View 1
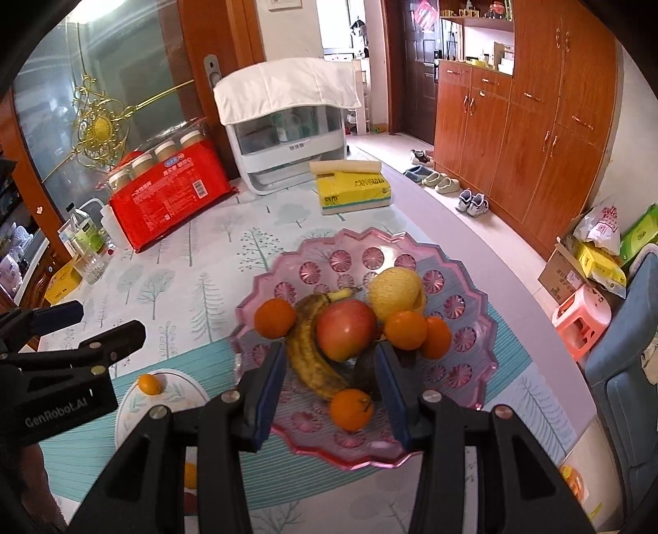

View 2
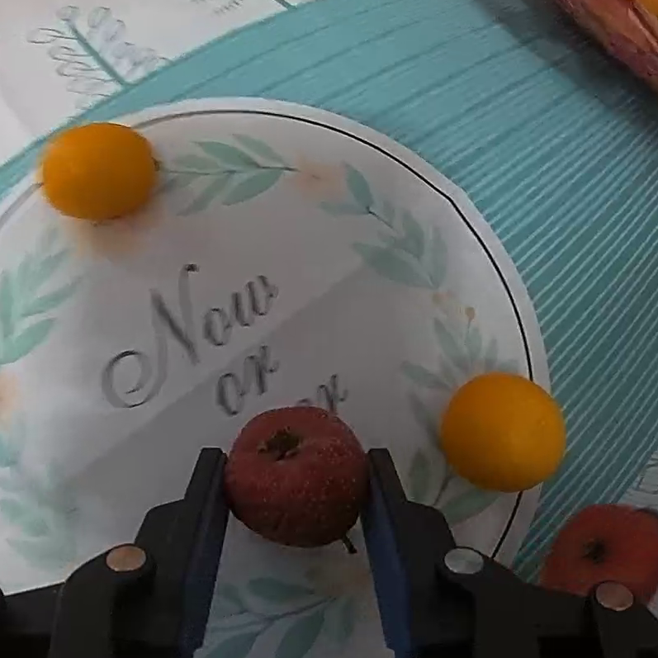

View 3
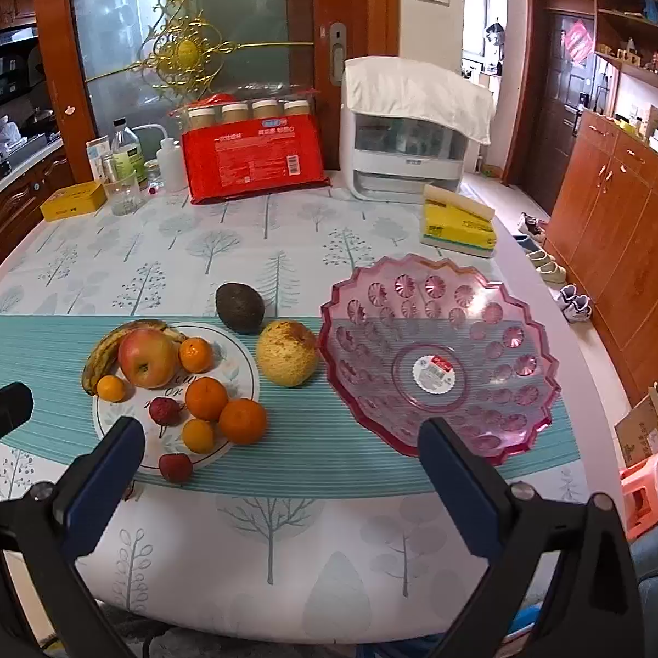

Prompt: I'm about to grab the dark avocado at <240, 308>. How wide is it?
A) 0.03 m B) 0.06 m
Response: B)

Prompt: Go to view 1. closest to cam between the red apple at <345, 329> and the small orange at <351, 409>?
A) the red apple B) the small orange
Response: B)

